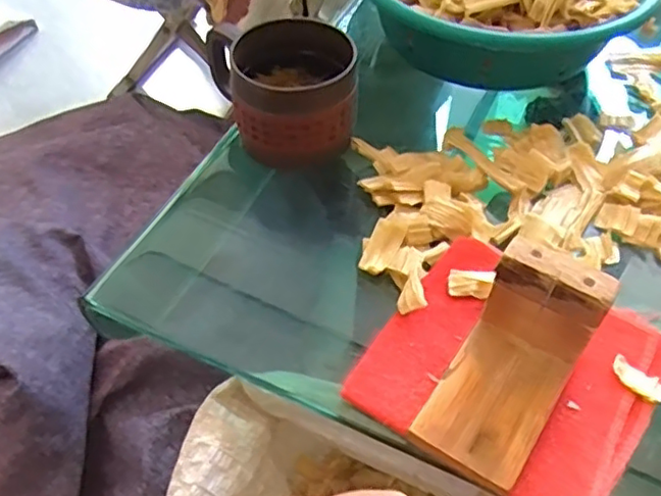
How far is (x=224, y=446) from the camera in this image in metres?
0.389

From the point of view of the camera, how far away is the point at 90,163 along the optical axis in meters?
0.749

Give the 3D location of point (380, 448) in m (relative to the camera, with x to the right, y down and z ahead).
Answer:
(0.032, 0.126, 0.403)

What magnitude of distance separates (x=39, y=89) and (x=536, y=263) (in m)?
1.269

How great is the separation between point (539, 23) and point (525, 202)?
0.152 meters

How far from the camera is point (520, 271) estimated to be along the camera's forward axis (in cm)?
34.3

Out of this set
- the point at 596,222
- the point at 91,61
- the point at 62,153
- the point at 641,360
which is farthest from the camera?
the point at 91,61

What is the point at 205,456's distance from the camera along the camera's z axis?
15.12 inches

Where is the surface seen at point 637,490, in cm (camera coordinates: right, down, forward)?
(28.8, 22.7, 59.8)

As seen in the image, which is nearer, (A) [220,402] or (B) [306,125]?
(A) [220,402]

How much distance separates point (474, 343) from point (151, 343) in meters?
0.374

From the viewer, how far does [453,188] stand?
47.9 centimetres

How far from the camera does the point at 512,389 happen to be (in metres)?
0.364

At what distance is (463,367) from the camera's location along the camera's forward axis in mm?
370

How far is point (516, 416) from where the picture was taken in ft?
1.150

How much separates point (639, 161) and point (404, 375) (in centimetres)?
25.5

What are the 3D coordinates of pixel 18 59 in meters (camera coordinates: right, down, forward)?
(-0.653, -0.394, 1.349)

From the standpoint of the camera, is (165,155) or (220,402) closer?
(220,402)

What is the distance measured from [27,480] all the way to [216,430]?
11.52 inches

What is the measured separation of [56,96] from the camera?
134.5cm

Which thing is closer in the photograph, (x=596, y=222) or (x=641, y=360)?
(x=641, y=360)

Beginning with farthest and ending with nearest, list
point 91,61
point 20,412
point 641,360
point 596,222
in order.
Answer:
point 91,61 → point 20,412 → point 596,222 → point 641,360
